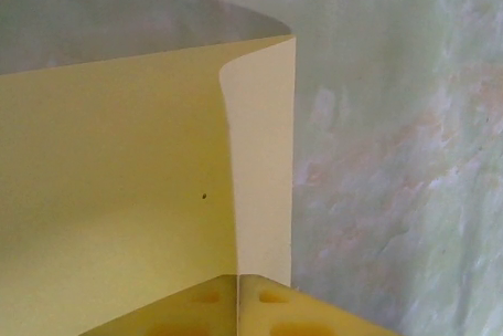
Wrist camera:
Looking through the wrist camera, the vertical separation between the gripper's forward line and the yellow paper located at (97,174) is 1.3 centimetres up.
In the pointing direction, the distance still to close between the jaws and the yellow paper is 1.8 centimetres.
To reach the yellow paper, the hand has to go left.
